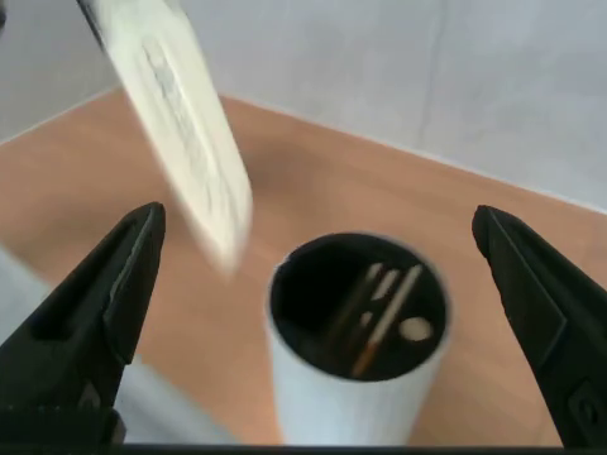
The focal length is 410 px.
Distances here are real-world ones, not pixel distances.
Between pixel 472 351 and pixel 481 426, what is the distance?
0.091 meters

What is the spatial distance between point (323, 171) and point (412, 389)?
577 mm

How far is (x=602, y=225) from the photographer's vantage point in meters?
0.662

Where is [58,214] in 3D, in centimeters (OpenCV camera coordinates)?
(-45.8, -2.5, 75.3)

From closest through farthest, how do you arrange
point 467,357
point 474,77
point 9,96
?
point 467,357
point 474,77
point 9,96

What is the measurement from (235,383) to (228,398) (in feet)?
0.058

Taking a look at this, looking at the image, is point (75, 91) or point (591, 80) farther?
point (75, 91)

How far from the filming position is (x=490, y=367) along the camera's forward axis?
50.0cm

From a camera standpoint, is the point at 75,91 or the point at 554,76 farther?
the point at 75,91

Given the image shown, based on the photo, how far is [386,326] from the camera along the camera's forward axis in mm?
322

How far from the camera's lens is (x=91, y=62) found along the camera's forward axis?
38.75 inches

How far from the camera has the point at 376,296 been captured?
0.338 metres

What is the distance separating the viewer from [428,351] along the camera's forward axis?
0.304m

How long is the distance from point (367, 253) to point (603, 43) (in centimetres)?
46.0

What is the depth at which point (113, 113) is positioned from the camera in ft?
3.118

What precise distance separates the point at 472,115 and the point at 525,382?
16.62 inches

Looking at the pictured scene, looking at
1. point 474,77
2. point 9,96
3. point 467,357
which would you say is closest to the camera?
point 467,357

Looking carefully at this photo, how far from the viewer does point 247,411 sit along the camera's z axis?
45.0cm

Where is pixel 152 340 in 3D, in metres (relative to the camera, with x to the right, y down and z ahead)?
(-0.192, 0.143, 0.514)

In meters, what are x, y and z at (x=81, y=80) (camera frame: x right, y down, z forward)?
(-0.541, -0.358, 0.981)

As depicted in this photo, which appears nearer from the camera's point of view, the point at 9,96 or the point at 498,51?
the point at 498,51

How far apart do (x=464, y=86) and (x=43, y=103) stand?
0.902 metres

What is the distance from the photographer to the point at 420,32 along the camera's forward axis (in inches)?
26.13
